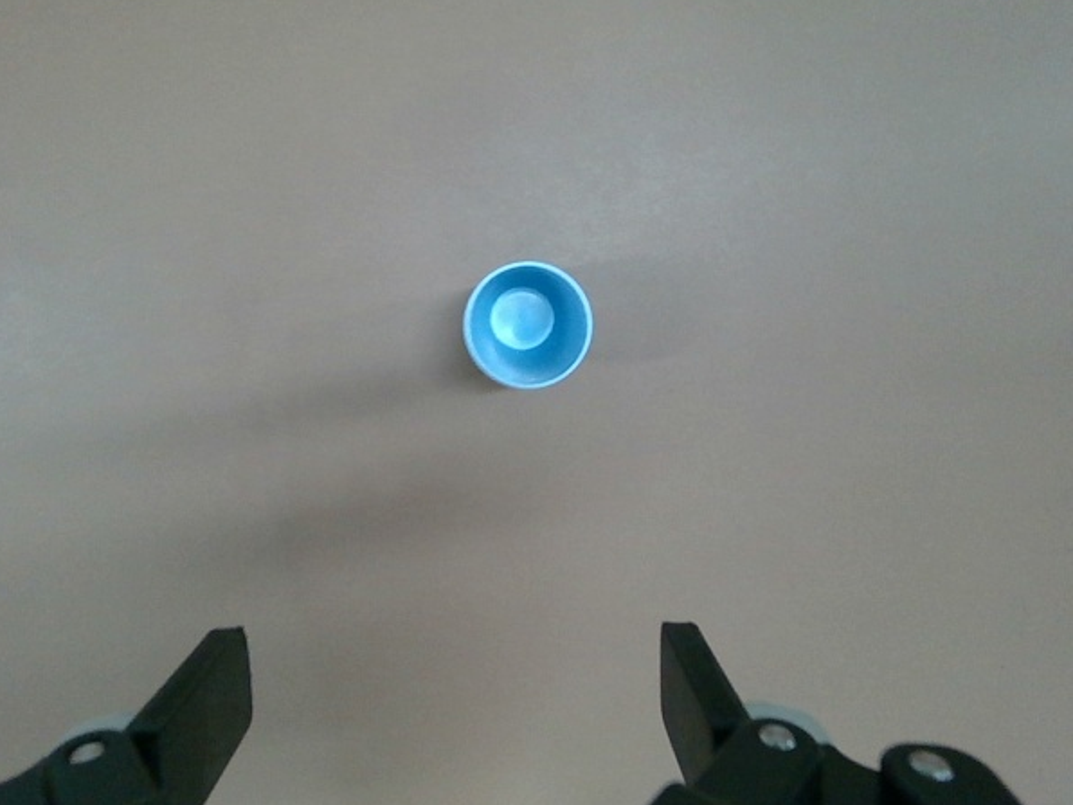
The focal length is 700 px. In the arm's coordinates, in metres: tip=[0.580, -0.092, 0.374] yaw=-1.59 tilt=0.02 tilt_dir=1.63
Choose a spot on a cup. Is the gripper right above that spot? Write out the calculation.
Cup: pixel (530, 325)
Spot straight below the gripper: (490, 402)
Error right in the image ≈ 0.031 m
Error up in the image ≈ 0.060 m
Image right, in the arm's axes = (cos(yaw), sin(yaw)) = (cos(-1.59), sin(-1.59)) = (-0.019, -1.000)
Image up, in the arm's axes = (-sin(yaw), cos(yaw)) = (1.000, -0.019)
Move = error right · image right + error up · image up = 0.031 · (-0.019, -1.000) + 0.060 · (1.000, -0.019) = (0.059, -0.032) m
New position = tip + move = (0.580, -0.092) + (0.059, -0.032) = (0.639, -0.124) m
Distance to move = √(0.059² + (-0.032)²) = 0.067 m
Lined up (within 0.02 m)? 0.067 ≥ 0.02, so no
